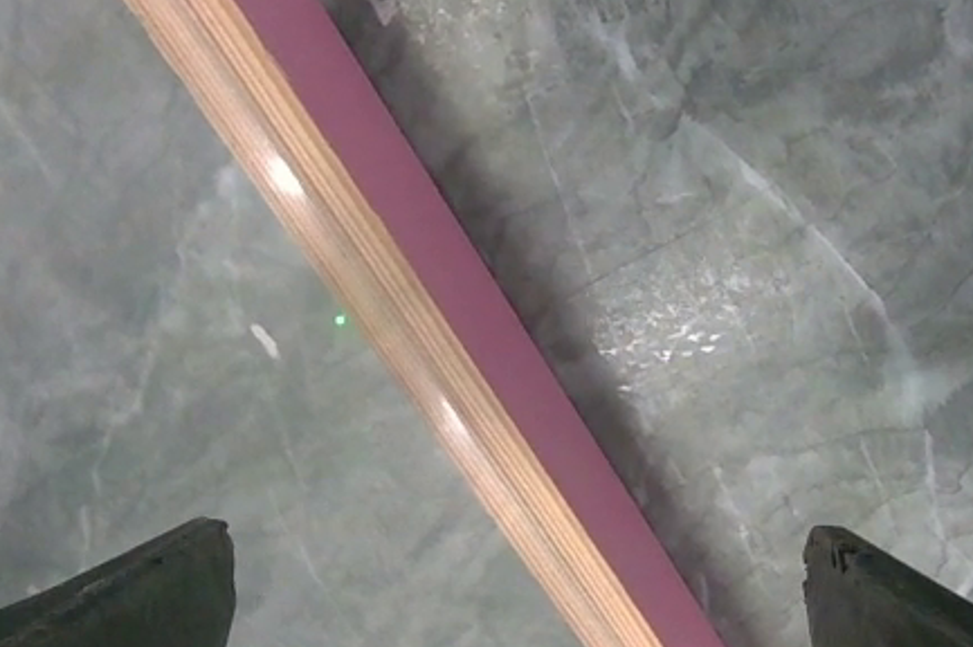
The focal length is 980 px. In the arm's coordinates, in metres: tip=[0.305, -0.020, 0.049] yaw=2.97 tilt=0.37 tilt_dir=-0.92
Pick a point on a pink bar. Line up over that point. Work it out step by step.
Pink bar: pixel (490, 317)
Spot straight below the gripper: (556, 452)
Offset right in the image ~ -0.013 m
Offset up in the image ~ 0.019 m
Image right, in the arm's axes = (cos(yaw), sin(yaw)) = (cos(2.97), sin(2.97)) = (-0.985, 0.171)
Image up, in the arm's axes = (-sin(yaw), cos(yaw)) = (-0.171, -0.985)
Move = offset right * image right + offset up * image up = -0.013 * (-0.985, 0.171) + 0.019 * (-0.171, -0.985) = (0.010, -0.021) m
Goal = tip + move = (0.305, -0.020) + (0.010, -0.021) = (0.315, -0.041) m
Length of the move = sqrt(0.010**2 + (-0.021)**2) = 0.023 m
Lined up before the move (within 0.02 m)? 0.023 >= 0.02, so no
